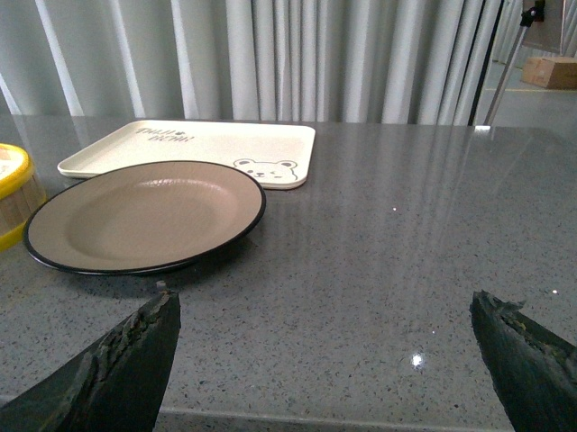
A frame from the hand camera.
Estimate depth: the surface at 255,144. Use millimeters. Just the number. 653
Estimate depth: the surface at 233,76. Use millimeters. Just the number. 759
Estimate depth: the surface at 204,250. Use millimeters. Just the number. 298
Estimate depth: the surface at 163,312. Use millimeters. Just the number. 87
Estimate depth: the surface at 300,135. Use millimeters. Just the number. 691
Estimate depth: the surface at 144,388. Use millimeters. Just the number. 81
